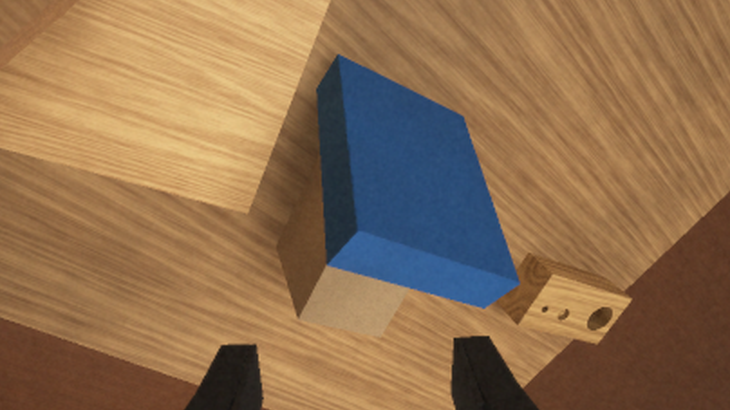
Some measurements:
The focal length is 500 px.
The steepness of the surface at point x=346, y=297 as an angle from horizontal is 0 degrees.
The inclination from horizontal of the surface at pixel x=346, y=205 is 90 degrees.
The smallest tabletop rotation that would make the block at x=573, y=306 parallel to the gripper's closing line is 27 degrees.
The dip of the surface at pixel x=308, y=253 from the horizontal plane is 90 degrees.
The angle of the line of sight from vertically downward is 32 degrees.
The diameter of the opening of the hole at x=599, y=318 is 1 inch.
